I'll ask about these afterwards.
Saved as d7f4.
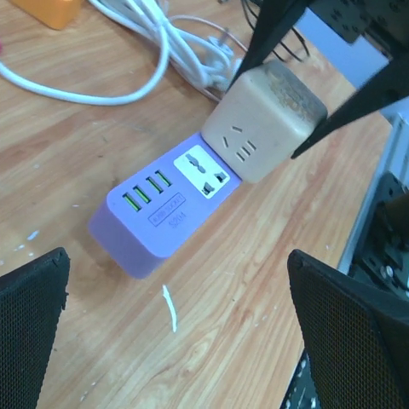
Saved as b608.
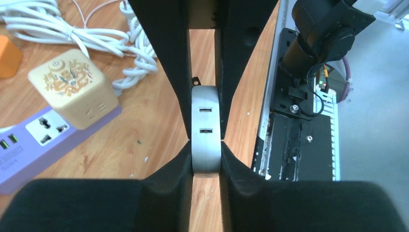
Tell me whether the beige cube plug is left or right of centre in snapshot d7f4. Right.
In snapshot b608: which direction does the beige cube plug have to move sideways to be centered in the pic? Right.
